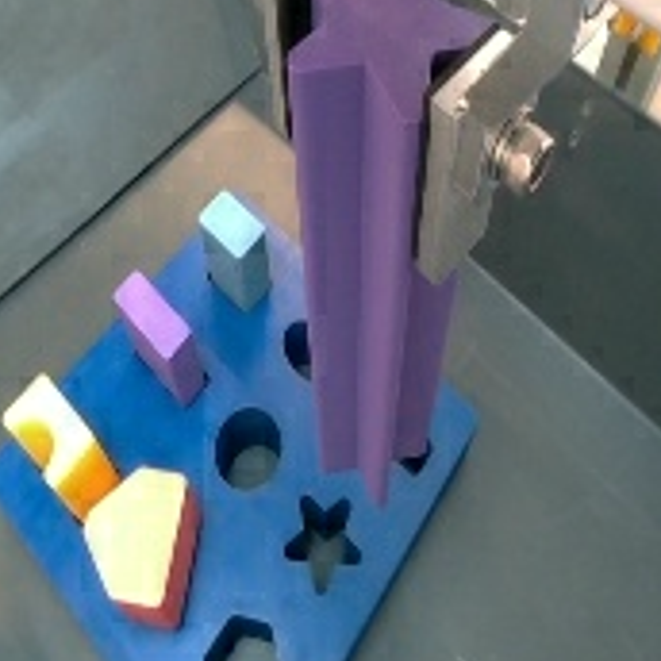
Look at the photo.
The spot at pixel (601, 167) sits 384 mm from the camera.
The camera is separated from the board seen at (397, 536) by 369 mm.
Going straight from the board seen at (397, 536) to the spot at pixel (174, 305) covers 196 mm.
Of the pair the spot at pixel (197, 159) and the spot at pixel (174, 305), the one farther out is the spot at pixel (197, 159).
The range from the camera to the spot at pixel (48, 147) is 501 mm.
Along the camera's viewing axis, the spot at pixel (247, 282) is 408 mm out.
In this image, the depth of the spot at pixel (270, 390) is roughly 406 mm.
Along the camera's viewing axis, the spot at pixel (32, 17) is 488 mm out.
